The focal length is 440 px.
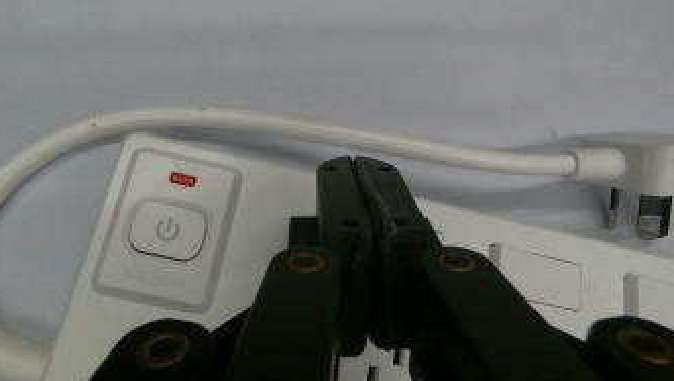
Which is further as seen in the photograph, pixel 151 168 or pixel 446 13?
pixel 446 13

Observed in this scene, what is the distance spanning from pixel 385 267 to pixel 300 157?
78 millimetres

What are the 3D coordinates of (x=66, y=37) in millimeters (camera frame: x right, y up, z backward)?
(-91, 51, -144)

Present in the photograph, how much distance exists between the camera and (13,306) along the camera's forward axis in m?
0.120

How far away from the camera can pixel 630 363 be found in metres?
0.058

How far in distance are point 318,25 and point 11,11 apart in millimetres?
104

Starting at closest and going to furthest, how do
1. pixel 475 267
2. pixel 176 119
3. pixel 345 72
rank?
pixel 475 267, pixel 176 119, pixel 345 72

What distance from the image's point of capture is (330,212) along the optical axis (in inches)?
3.35

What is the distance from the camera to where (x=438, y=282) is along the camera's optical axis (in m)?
0.070

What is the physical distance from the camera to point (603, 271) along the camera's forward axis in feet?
0.436

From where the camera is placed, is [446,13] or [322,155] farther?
[446,13]

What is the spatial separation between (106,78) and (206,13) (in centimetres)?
4.2

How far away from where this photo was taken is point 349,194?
0.091 m

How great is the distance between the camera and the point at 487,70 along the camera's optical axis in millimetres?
175

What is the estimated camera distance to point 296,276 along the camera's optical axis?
7.0 cm

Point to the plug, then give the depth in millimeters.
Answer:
[658, 164], 137 millimeters

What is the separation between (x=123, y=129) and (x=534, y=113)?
149 millimetres

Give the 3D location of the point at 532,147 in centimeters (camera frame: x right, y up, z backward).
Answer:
(7.4, 1.6, -17.0)

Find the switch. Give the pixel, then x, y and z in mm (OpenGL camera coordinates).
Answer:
(167,229), at (-42, -10, -109)

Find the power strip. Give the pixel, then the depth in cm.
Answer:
(200,253), 11.0 cm
